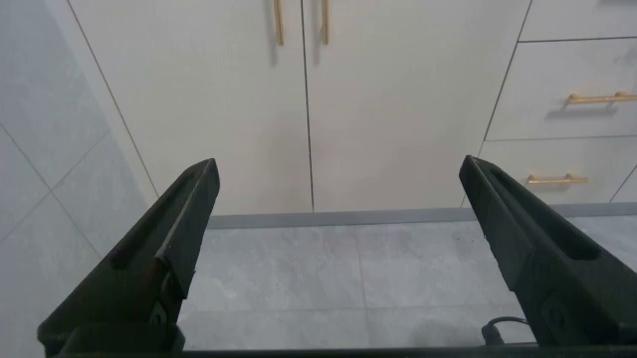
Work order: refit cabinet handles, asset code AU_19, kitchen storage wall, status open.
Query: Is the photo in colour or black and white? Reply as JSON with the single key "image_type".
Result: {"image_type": "colour"}
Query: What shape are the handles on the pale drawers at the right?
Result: The drawer handles are straight, thin bars.
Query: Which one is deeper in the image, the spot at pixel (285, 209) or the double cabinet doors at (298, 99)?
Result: The spot at pixel (285, 209)
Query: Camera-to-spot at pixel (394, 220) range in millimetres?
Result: 1046mm
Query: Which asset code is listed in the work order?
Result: The asset code listed is AU_19.
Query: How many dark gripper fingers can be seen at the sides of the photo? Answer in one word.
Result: Two
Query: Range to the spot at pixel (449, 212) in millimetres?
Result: 1016mm
